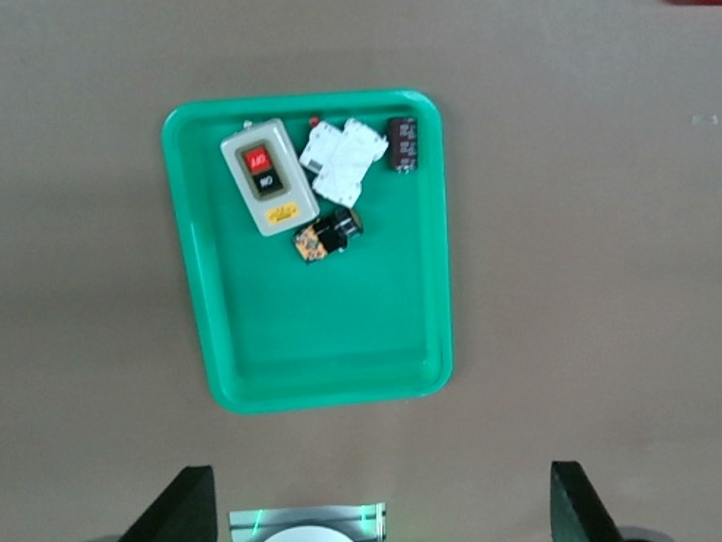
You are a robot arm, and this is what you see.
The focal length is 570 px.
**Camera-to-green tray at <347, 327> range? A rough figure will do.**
Approximately 63 cm

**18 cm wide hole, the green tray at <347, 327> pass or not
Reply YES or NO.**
NO

